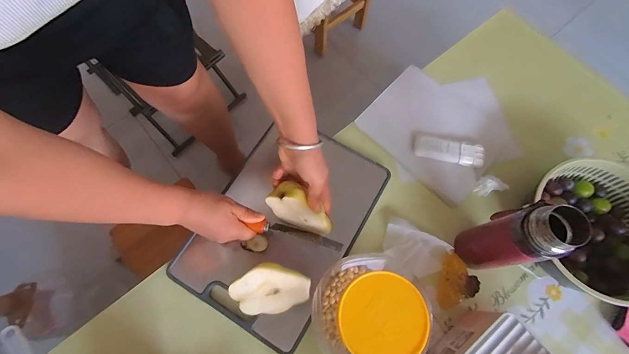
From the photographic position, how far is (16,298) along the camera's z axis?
677mm

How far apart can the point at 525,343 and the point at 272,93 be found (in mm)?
462

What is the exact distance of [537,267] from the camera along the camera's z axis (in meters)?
0.54

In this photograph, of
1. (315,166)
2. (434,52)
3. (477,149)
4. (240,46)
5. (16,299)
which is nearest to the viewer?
(240,46)

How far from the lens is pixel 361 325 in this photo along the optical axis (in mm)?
343

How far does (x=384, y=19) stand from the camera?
1.85 metres

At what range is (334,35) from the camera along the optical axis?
3.999 feet

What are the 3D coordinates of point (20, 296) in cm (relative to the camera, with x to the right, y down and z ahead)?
(-63.4, 25.7, 68.3)

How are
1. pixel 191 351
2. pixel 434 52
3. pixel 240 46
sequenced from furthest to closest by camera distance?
pixel 434 52
pixel 191 351
pixel 240 46

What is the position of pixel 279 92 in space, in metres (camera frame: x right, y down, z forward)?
(-0.043, -0.105, 0.395)

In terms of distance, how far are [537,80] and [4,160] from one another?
3.059 feet

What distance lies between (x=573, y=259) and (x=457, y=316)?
214mm

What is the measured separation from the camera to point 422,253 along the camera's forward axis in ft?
1.74

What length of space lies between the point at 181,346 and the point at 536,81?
90.2 cm

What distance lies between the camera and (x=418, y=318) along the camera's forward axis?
33.9cm

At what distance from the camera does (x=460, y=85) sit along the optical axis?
65.7 centimetres

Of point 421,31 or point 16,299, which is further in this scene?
point 421,31

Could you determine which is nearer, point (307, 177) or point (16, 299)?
point (307, 177)

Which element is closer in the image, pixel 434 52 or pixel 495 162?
pixel 495 162

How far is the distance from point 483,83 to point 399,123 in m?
0.20

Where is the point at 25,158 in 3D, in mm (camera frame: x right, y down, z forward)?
(-265, -17, 290)

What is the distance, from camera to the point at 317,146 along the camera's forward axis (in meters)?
0.43

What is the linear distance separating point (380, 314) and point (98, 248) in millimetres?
993
